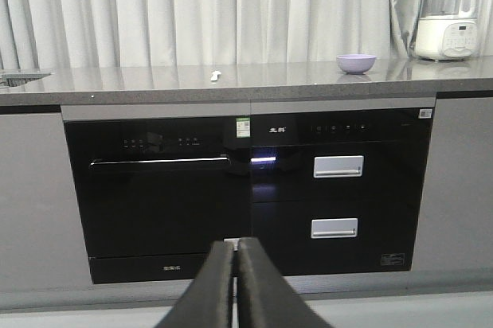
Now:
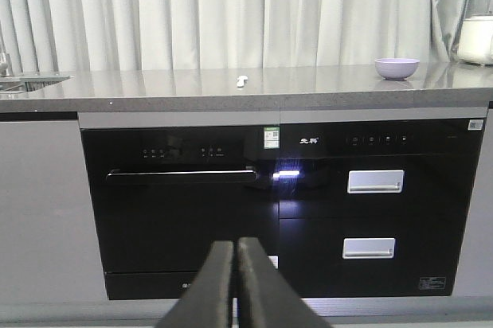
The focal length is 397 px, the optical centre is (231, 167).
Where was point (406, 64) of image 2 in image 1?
[364, 60]
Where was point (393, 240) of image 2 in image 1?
[355, 220]
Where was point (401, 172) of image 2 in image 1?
[361, 157]
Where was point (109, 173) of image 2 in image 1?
[92, 163]
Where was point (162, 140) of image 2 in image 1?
[142, 131]
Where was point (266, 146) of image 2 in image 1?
[238, 135]
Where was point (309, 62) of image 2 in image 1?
[279, 59]
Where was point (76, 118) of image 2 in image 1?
[59, 111]
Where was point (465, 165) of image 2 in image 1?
[417, 151]
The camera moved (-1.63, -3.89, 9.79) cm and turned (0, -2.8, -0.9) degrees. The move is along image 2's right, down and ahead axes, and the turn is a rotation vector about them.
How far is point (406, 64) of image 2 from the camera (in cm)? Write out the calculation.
Same point in image 1: (364, 60)
Lens distortion: small
With the camera's turn undone = (364, 60) rotated by (0, 2.8, 0.9) degrees = (388, 60)
Disparity in x = 388 - 406 = -18 px
Pixels from centre = 388 - 231 = 157 px
Depth = (focal length * move right - pixels from centre * move ahead) / disparity = (397 * (-1.63) - 157 * 9.79) / (-18) = (-647.11 - 1537.03) / (-18) = -2184.14 / (-18) = 121.3 cm
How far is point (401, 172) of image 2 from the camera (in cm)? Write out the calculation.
Same point in image 1: (361, 157)
Lens distortion: small
With the camera's turn undone = (361, 157) rotated by (0, 2.8, 0.9) degrees = (383, 159)
Disparity in x = 383 - 401 = -18 px
Pixels from centre = 383 - 231 = 152 px
Depth = (focal length * move right - pixels from centre * move ahead) / disparity = (397 * (-1.63) - 152 * 9.79) / (-18) = (-647.11 - 1488.08) / (-18) = -2135.19 / (-18) = 118.6 cm
